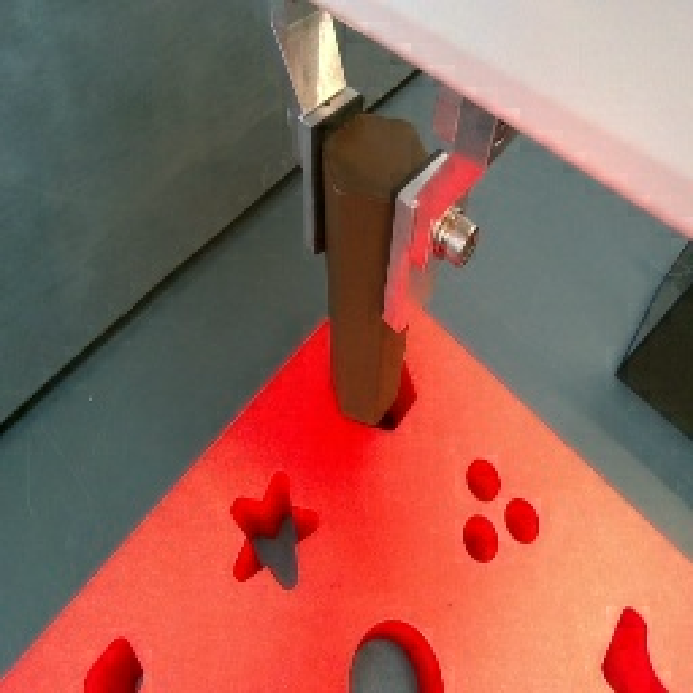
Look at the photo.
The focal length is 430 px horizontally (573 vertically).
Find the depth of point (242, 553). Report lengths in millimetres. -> 178 mm
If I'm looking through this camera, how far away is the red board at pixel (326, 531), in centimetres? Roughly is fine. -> 18 cm
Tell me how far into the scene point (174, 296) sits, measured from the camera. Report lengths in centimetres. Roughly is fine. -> 29 cm
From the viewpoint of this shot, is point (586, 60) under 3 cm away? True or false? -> False
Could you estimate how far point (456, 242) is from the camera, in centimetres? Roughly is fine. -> 11 cm
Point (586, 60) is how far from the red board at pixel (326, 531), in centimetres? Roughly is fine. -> 15 cm
